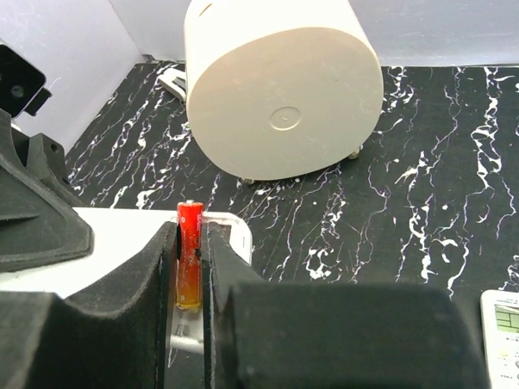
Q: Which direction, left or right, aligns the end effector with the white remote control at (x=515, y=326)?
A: right
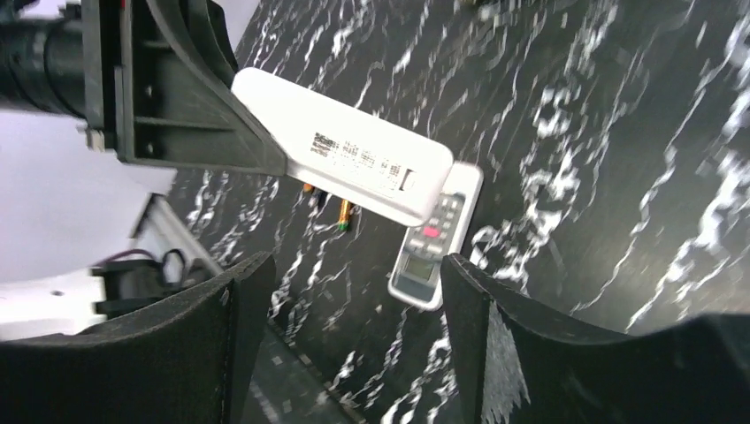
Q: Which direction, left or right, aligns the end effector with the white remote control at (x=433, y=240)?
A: right
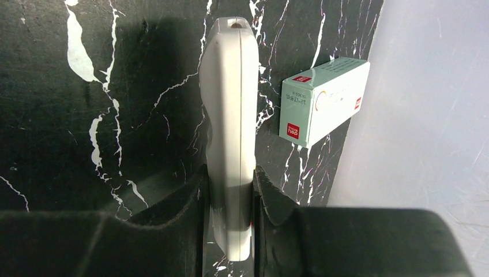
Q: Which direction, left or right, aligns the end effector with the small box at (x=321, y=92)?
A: right
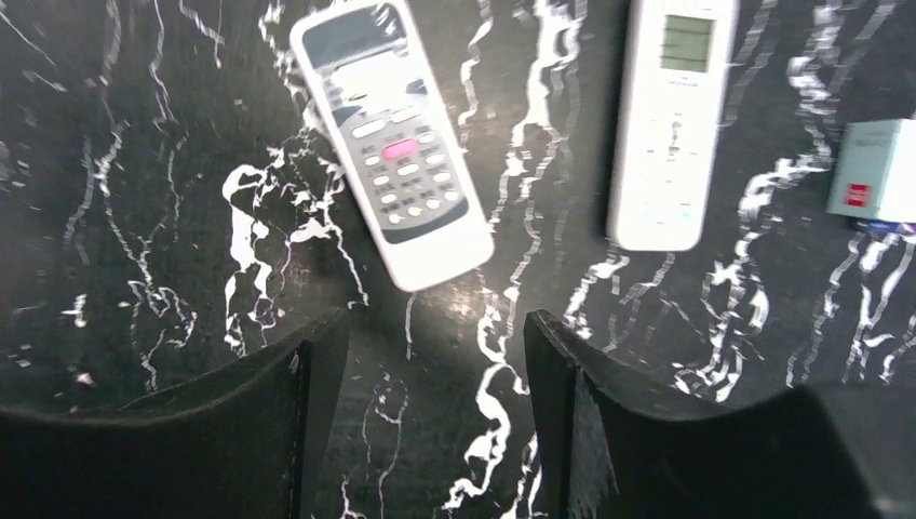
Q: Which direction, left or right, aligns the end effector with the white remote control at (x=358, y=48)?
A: left
